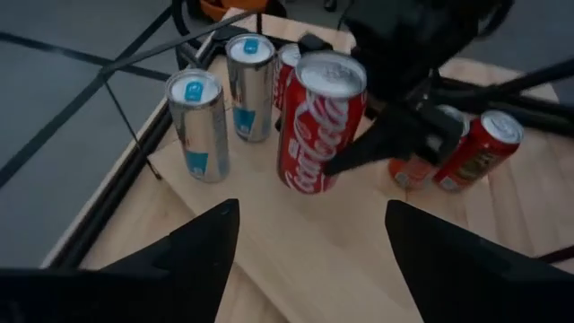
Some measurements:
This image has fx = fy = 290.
**Question:** Which word wrongly describes where the red Coke can @ (288, 55) is relative to the silver can @ (194, 90), left or right?
**Answer:** left

**Question:** After a horizontal mirror of the image, is the red Coke can @ (288, 55) found to the right or left of the silver can @ (194, 90)?
**Answer:** left

**Question:** Would a depth camera at this viewpoint give the silver can @ (194, 90) a greater depth reading than the red Coke can @ (288, 55)?
**Answer:** no

